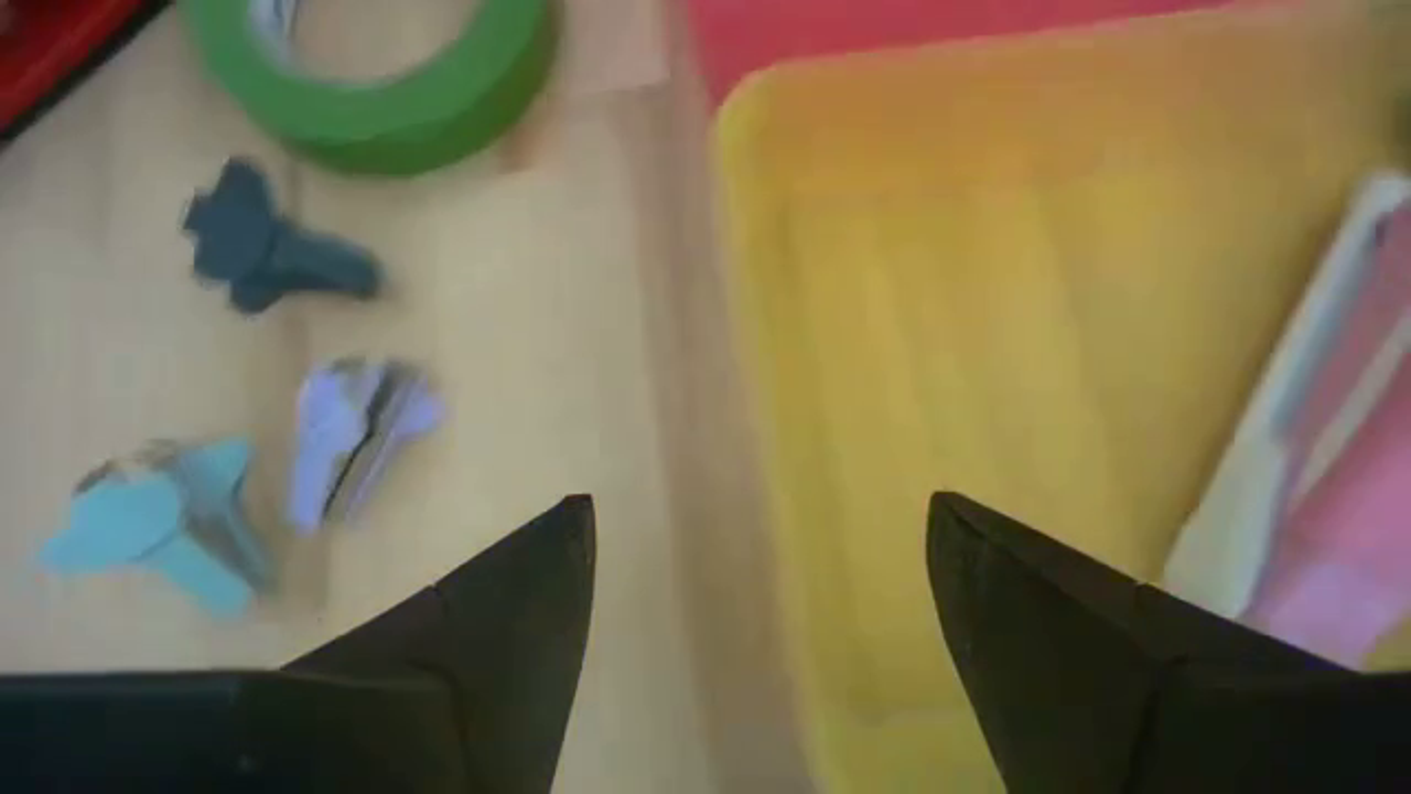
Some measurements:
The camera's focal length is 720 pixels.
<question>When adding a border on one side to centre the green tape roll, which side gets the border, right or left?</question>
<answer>left</answer>
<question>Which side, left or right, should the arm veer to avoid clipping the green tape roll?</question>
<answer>right</answer>
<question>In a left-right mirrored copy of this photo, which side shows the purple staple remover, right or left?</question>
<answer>right</answer>
